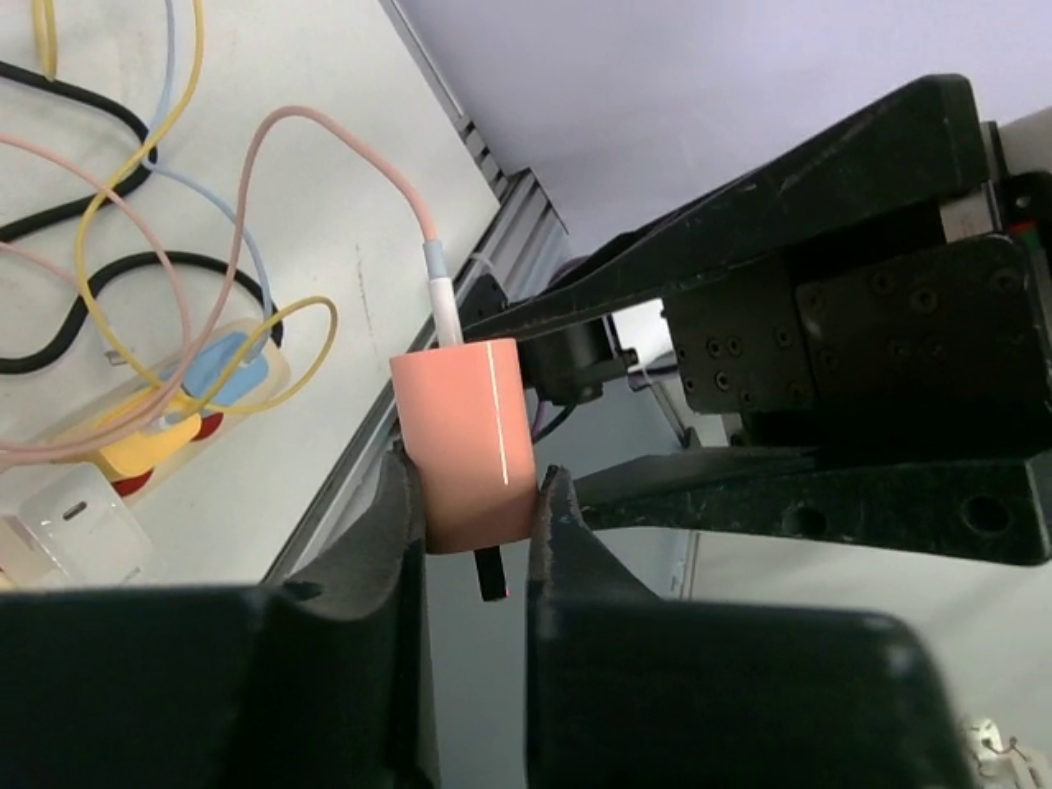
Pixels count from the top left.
What is the maximum extent of the pink plug located at (469, 436) (millimeters)?
The real-world length of the pink plug located at (469, 436) comes to approximately 41 mm.
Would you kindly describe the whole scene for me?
Dark gripper jaws in the foreground hold a glossy pink charger with a pink cable attached, while another black gripper reaches in from the right. On the left, a white table holds a tangle of pink, yellow, pale blue and black cables, along with a power strip with colourful plugs and a white charger. A metal rail runs along the table's edge.
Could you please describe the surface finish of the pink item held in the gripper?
It has a smooth, glossy finish with a bright streak of reflected light.
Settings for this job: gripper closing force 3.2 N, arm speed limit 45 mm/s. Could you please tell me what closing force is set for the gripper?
The gripper closing force is set to 3.2 N.
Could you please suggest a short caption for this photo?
Robot grippers handling a charger and cable
gripper aperture needed for the pink plug located at (469, 436) (millimeters)?
The width of the pink plug located at (469, 436) is 25 mm.
